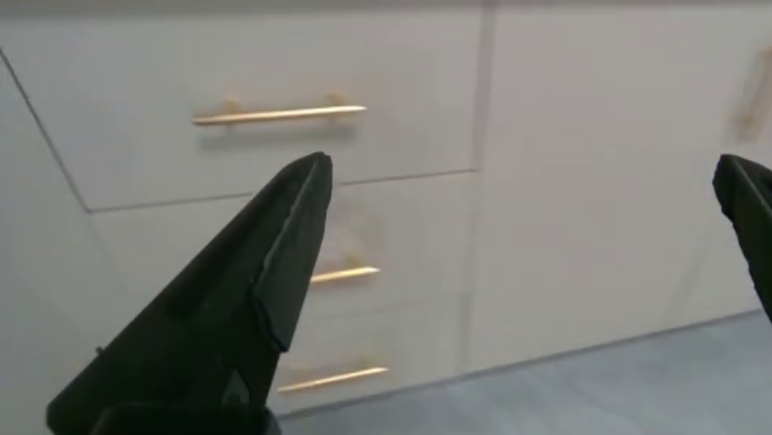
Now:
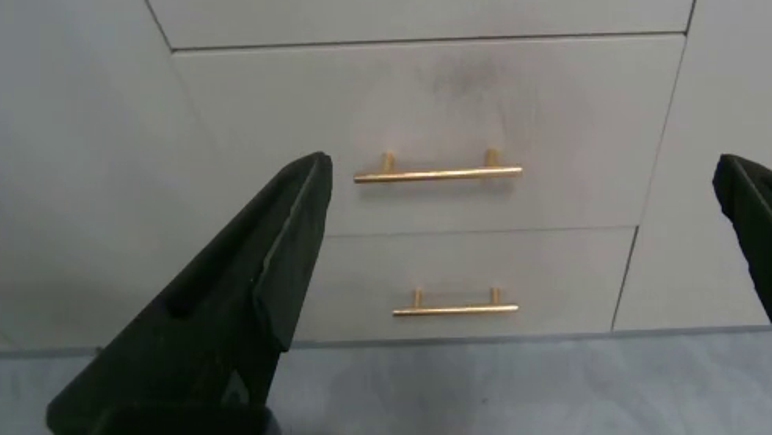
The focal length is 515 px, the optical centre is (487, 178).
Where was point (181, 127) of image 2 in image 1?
[90, 271]
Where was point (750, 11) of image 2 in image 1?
[513, 155]
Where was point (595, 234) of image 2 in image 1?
[436, 304]
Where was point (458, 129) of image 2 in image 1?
[325, 245]
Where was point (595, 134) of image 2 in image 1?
[425, 236]
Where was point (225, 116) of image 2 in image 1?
[132, 258]
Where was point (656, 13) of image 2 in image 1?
[454, 161]
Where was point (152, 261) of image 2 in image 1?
[38, 387]
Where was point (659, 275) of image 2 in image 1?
[490, 326]
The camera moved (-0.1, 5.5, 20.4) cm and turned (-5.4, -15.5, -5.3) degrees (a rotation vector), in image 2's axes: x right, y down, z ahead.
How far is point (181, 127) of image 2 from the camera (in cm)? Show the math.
Match in image 1: (90, 271)
Lens distortion: small
Corrected for the turn = (90, 271) rotated by (5.4, 15.5, 5.3) degrees = (276, 186)
Parallax in x = 276 - 181 = 95 px
Pixels from centre = 276 - 487 = -211 px
Depth = (focal length * move right - pixels from centre * move ahead) / parallax = (515 * (-0.1) - (-211) * 20.4) / 95 = (-51.5 - (-4304.4)) / 95 = 4252.9 / 95 = 44.8 cm
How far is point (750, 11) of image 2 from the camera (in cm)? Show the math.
Match in image 1: (513, 155)
Lens distortion: small
Corrected for the turn = (513, 155) rotated by (5.4, 15.5, 5.3) degrees = (664, 113)
Parallax in y = 113 - 11 = 102 px
Pixels from centre = 113 - 178 = -65 px
Depth = (focal length * move down - pixels from centre * move ahead) / parallax = (515 * 5.5 - (-65) * 20.4) / 102 = (2832.5 - (-1326)) / 102 = 4158.5 / 102 = 40.8 cm
